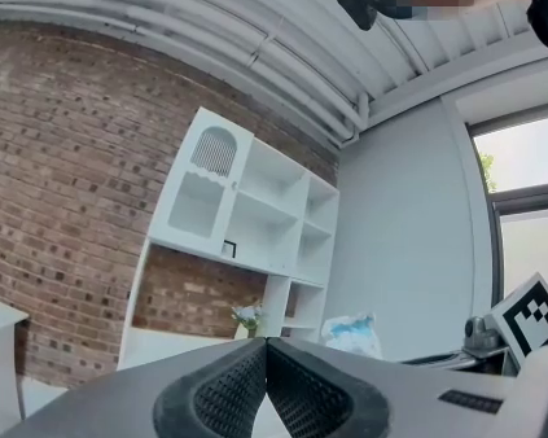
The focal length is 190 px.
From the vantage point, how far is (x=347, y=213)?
1623mm

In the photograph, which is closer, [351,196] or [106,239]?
[106,239]

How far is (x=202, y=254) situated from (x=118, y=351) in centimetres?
68.9

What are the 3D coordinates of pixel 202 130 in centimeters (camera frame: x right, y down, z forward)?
(-31.9, -41.1, 83.2)

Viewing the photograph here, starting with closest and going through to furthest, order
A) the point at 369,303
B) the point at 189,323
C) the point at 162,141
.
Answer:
the point at 189,323
the point at 162,141
the point at 369,303

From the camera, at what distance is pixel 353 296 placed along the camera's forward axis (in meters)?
1.30

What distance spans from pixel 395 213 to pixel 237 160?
1.12m

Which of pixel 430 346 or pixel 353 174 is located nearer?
pixel 430 346

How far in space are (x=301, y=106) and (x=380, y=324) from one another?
168.7cm

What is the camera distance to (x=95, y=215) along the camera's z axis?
0.76m

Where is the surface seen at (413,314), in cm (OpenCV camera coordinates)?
(83.6, 54.1, 93.8)

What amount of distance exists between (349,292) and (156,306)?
50.25 inches

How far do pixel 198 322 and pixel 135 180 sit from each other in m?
0.85

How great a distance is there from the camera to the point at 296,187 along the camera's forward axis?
48.23 inches

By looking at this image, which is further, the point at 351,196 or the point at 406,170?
the point at 351,196

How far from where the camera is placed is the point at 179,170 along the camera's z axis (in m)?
0.75

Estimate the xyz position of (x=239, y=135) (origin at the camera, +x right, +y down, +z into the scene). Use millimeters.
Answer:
(-169, -416, 931)

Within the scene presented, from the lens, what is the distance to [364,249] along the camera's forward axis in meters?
1.38

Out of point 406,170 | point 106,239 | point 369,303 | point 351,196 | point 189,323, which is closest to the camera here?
point 106,239

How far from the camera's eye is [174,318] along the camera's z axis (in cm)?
87.5

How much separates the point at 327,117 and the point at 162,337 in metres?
1.83

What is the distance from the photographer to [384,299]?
3.679 ft

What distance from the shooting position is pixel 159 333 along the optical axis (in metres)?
0.78
